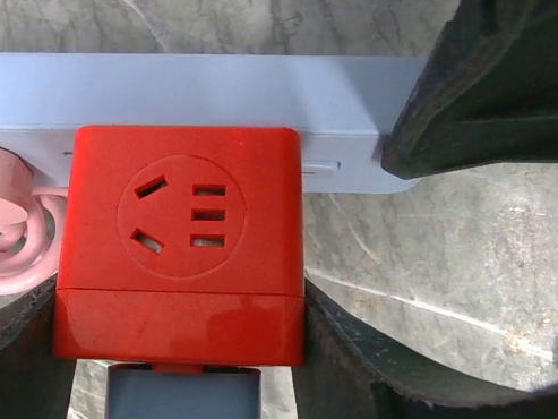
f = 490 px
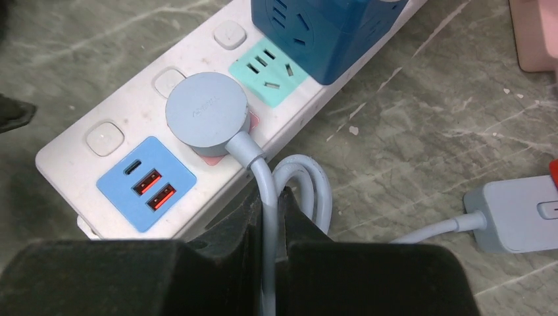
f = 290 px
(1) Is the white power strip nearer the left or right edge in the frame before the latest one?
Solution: left
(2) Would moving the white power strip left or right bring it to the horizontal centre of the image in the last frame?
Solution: right
